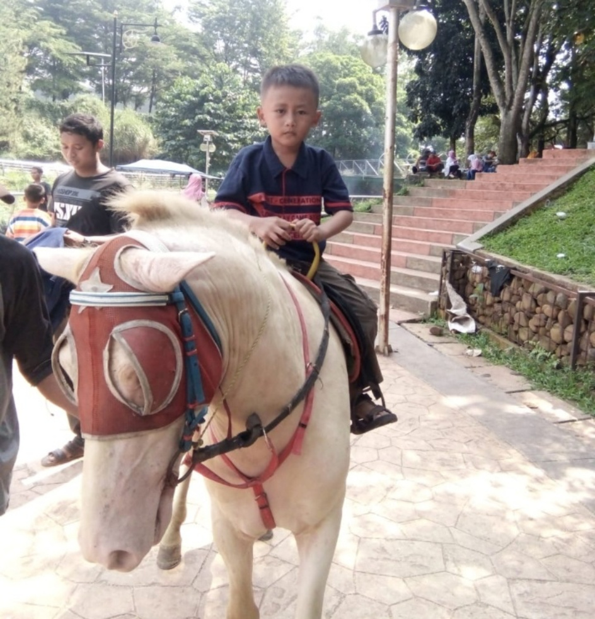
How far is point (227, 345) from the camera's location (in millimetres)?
1342

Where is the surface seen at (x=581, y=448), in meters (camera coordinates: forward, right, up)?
(4.49, 2.35, -1.15)

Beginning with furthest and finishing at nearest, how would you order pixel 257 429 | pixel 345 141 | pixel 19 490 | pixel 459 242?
pixel 345 141
pixel 459 242
pixel 19 490
pixel 257 429

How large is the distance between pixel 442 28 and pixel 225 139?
1746cm

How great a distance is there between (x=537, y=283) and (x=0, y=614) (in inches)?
242

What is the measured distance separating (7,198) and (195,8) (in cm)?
6032

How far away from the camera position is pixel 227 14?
5372 cm

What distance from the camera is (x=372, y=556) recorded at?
3061 mm

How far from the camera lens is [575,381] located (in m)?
5.72

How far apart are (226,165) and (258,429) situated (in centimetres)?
3553

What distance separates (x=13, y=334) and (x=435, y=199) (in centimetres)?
1231

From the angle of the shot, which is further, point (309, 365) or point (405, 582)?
point (405, 582)

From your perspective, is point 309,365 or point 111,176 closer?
point 309,365

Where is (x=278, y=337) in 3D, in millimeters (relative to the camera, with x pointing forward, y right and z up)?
(1562, -55, -82)

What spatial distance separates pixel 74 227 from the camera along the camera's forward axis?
3.64 m

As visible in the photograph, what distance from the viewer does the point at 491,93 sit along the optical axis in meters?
20.2

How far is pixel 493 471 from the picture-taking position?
409cm

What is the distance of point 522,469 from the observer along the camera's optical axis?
4133 millimetres

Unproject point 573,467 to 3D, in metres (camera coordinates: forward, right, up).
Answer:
(4.18, 2.13, -1.22)

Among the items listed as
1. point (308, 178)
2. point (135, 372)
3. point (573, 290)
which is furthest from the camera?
point (573, 290)

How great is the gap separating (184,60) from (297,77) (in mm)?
54978

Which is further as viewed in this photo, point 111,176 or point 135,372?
point 111,176

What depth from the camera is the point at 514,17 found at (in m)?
14.8
